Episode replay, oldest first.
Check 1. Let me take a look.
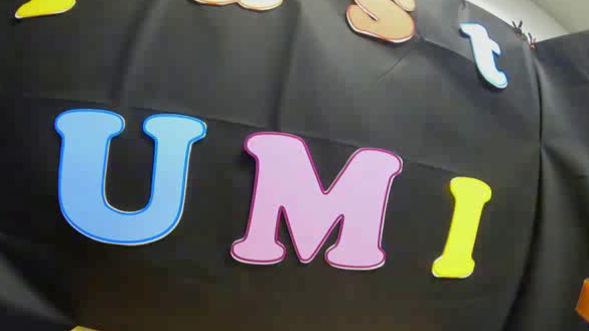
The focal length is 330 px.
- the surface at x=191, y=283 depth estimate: 642 millimeters
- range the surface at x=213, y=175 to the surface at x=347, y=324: 505 millimeters
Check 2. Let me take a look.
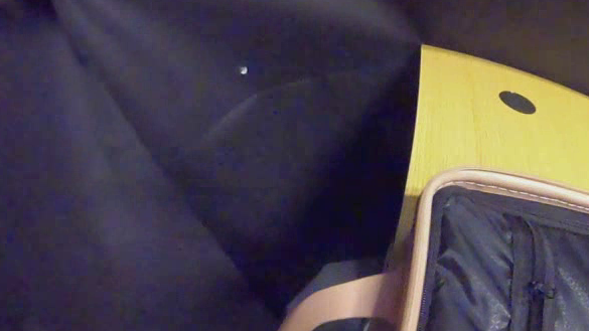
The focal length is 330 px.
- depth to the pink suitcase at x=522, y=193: 178 millimeters
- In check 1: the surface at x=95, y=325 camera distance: 592 millimeters
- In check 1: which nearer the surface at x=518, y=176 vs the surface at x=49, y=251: The surface at x=49, y=251
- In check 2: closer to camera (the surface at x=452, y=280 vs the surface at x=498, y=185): The surface at x=452, y=280
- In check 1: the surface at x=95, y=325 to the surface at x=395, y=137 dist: 898 millimeters
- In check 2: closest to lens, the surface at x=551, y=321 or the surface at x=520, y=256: The surface at x=551, y=321
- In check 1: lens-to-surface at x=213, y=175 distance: 663 millimeters
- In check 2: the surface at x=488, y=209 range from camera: 182 millimeters
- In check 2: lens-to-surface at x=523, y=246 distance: 167 millimeters
